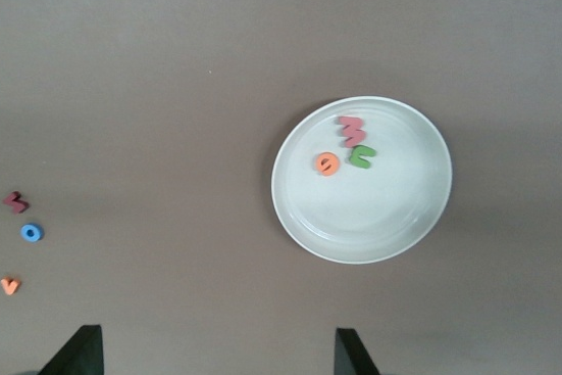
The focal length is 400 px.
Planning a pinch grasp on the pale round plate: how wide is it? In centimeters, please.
Somewhere near 19.8 cm.
